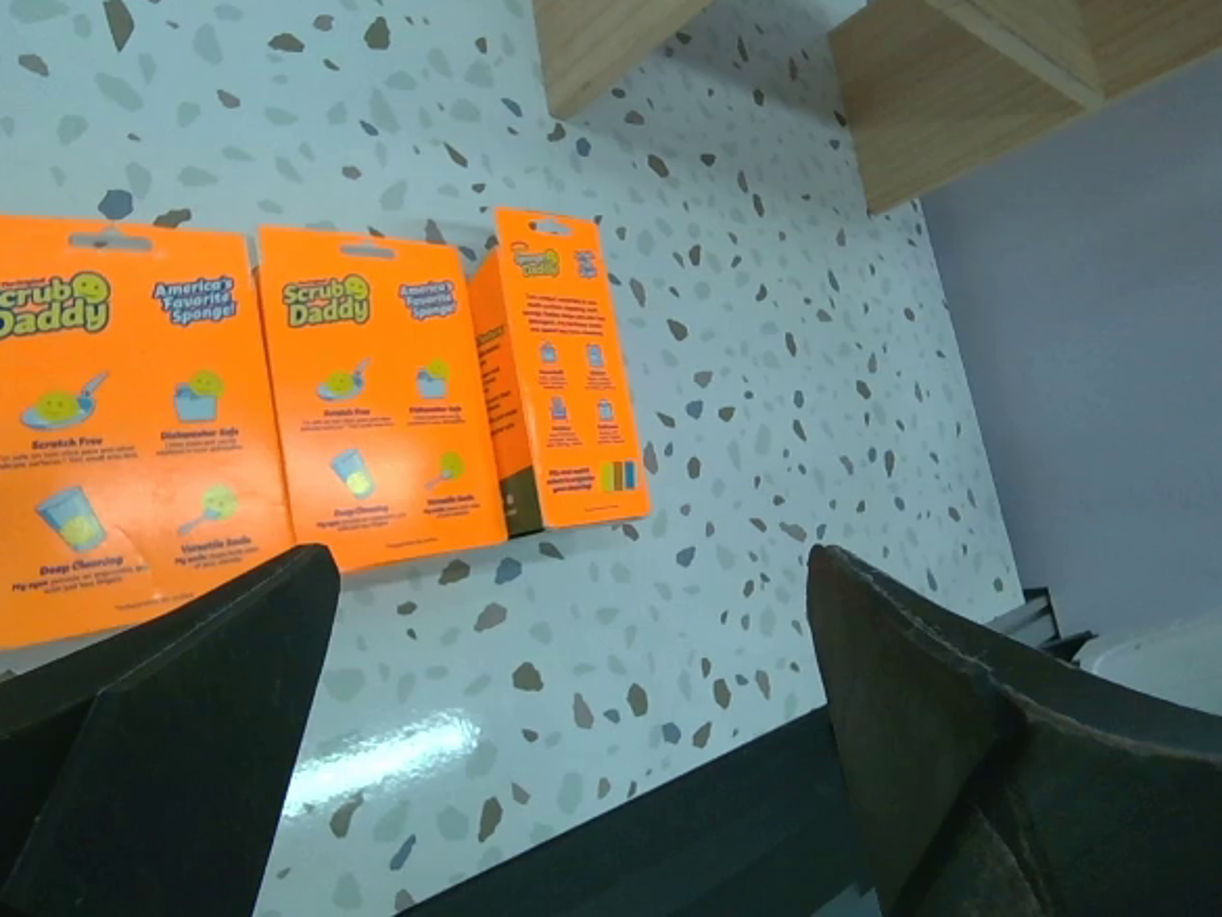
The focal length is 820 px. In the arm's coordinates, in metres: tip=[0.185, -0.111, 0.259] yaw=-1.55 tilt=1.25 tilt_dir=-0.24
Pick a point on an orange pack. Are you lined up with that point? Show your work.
Orange pack: at (120, 452)
Spot straight below the gripper: (206, 627)
Error right in the picture ~ -0.049 m
Error up in the picture ~ 0.056 m
Picture right, in the arm's axes = (cos(yaw), sin(yaw)) = (cos(-1.55), sin(-1.55)) = (0.021, -1.000)
Picture up, in the arm's axes = (-sin(yaw), cos(yaw)) = (1.000, 0.021)
Move = error right * picture right + error up * picture up = -0.049 * (0.021, -1.000) + 0.056 * (1.000, 0.021) = (0.055, 0.050) m
Goal = tip + move = (0.185, -0.111) + (0.055, 0.050) = (0.240, -0.061) m
Length of the move = sqrt(0.055**2 + 0.050**2) = 0.074 m
Lined up (within 0.02 m)? 0.074 >= 0.02, so no
